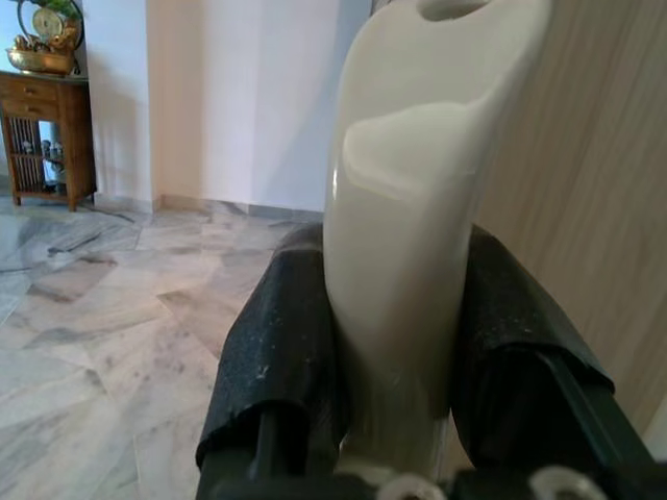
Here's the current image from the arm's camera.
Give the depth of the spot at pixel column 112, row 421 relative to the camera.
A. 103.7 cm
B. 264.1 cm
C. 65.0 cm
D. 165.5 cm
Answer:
A
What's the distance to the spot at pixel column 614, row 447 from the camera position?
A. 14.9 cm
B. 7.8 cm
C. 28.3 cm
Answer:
B
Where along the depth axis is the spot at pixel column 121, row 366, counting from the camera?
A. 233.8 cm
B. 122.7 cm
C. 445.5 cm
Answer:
B
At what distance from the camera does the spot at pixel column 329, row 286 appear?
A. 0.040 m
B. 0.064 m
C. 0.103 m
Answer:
B
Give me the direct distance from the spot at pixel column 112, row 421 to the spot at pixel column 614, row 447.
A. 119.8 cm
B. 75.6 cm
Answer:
A
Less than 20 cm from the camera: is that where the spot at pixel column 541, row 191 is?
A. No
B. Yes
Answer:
A
